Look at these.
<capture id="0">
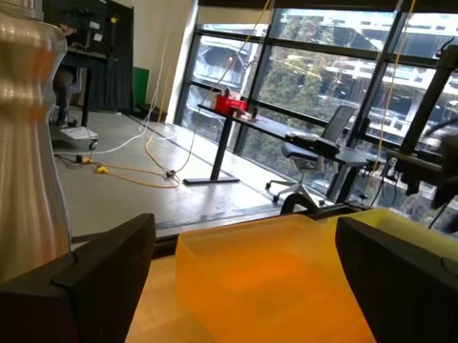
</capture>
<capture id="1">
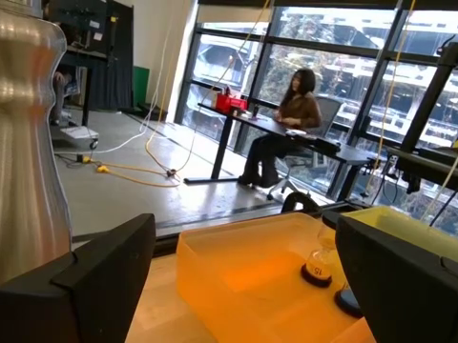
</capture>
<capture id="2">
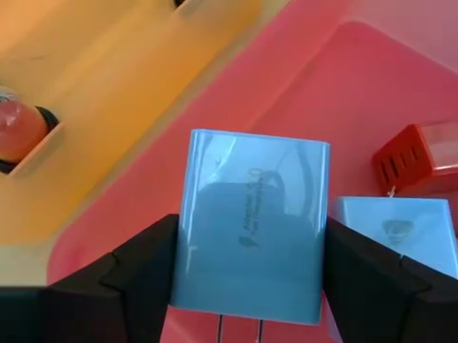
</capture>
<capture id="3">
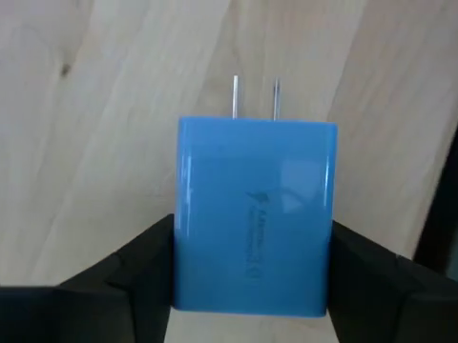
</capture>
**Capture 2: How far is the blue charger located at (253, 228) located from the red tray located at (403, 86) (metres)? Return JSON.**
{"estimate_m": 0.2}

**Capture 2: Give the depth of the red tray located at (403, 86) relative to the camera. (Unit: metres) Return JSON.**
{"estimate_m": 0.2}

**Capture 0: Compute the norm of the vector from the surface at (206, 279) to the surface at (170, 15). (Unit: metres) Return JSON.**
{"estimate_m": 5.1}

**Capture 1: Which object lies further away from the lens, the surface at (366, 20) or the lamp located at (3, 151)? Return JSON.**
{"estimate": "surface at (366, 20)"}

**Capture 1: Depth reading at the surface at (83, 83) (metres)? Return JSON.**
{"estimate_m": 3.4}

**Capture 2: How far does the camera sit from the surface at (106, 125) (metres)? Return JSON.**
{"estimate_m": 0.2}

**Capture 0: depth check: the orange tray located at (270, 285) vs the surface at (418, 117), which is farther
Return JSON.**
{"estimate": "surface at (418, 117)"}

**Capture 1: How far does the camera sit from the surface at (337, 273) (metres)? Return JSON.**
{"estimate_m": 0.5}

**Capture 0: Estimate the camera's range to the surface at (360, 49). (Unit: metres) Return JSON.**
{"estimate_m": 3.3}

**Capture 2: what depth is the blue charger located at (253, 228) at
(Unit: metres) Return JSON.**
{"estimate_m": 0.1}

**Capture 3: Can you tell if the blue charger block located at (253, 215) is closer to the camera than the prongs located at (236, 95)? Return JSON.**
{"estimate": true}

